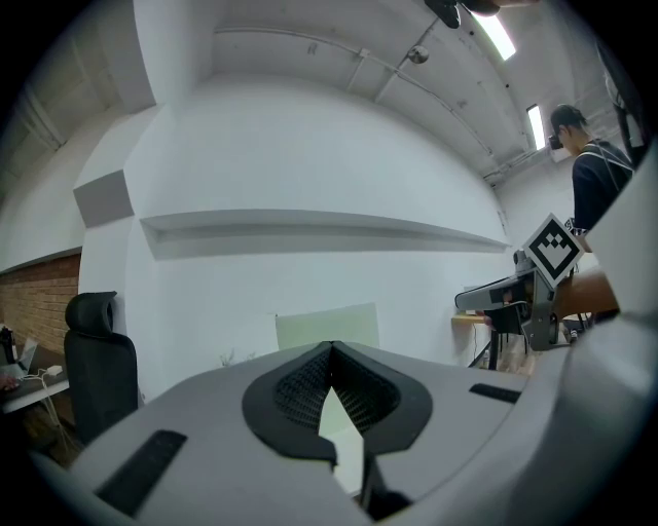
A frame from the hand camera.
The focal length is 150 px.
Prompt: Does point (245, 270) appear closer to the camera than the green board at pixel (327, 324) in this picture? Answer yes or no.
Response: no

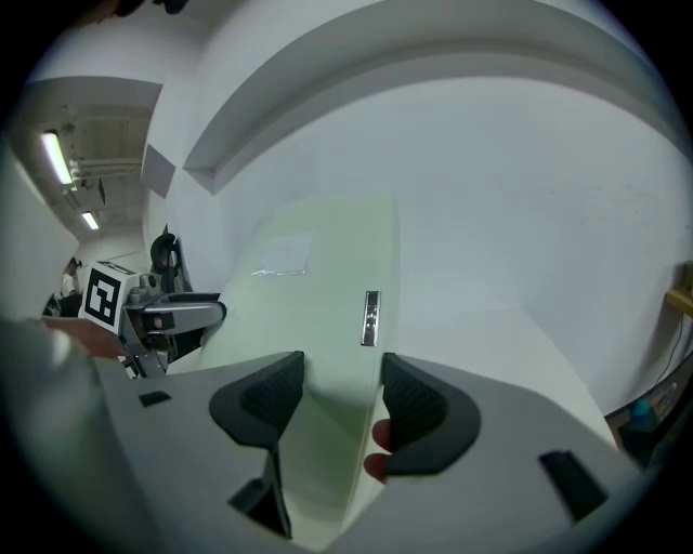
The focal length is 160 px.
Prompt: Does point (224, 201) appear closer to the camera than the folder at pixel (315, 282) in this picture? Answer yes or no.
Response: no

